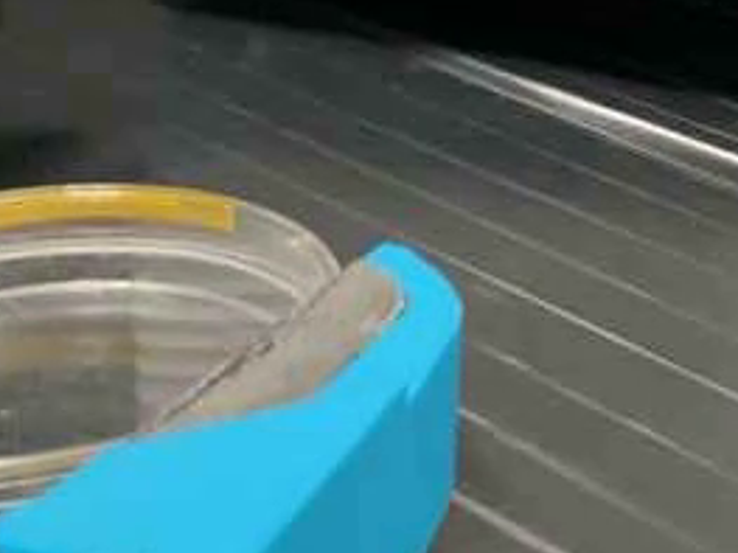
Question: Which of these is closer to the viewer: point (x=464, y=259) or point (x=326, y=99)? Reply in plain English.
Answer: The nearer to the camera, of point (x=464, y=259) and point (x=326, y=99), is point (x=464, y=259).

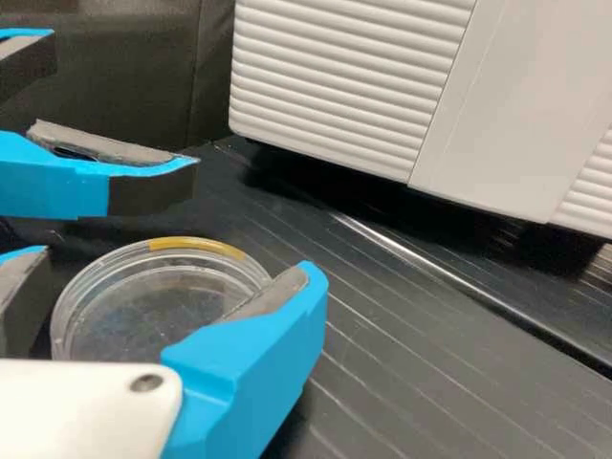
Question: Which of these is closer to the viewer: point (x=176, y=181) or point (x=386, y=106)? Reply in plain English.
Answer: The nearer to the camera, of point (x=176, y=181) and point (x=386, y=106), is point (x=176, y=181).

